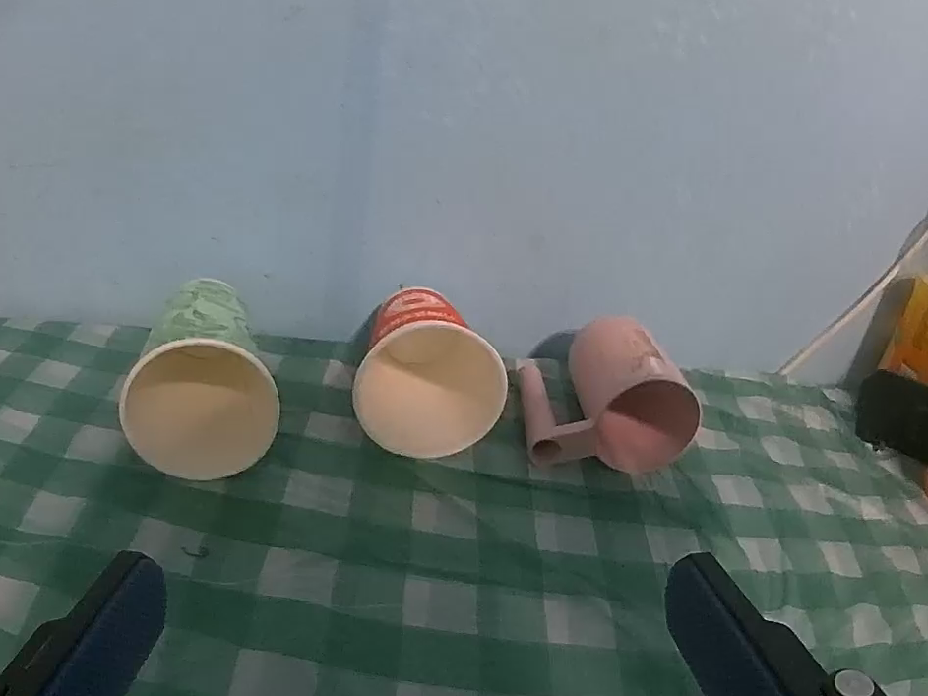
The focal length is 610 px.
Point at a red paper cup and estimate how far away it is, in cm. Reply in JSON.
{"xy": [429, 375], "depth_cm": 39.2}
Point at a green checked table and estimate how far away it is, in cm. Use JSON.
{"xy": [378, 661], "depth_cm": 24.8}
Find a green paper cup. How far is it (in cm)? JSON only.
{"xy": [201, 395], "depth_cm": 34.3}
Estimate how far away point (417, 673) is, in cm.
24.5
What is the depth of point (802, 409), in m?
0.47
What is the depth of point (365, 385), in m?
0.34
